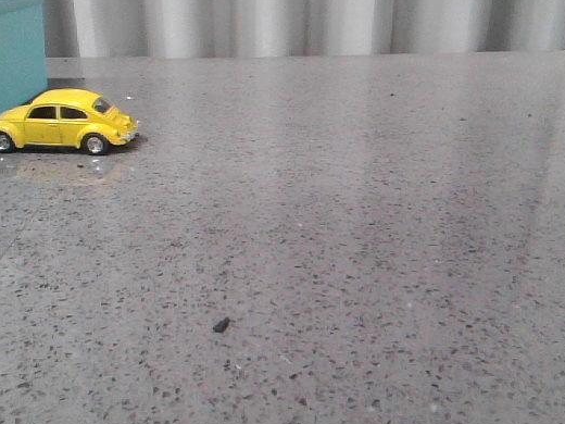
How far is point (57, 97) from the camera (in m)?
0.38
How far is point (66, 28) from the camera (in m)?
0.81
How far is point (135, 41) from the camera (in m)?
0.78
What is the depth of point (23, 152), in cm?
38.8
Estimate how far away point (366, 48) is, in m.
0.71
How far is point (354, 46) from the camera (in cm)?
71.4
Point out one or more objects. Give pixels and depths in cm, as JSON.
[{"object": "yellow toy beetle car", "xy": [84, 119], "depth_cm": 37.9}]
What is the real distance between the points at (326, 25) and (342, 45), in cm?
4.7
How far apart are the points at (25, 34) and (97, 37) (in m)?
0.23
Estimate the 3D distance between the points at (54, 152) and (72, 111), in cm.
3.3
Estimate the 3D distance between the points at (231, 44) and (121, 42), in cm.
16.2
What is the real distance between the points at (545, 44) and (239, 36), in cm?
41.6
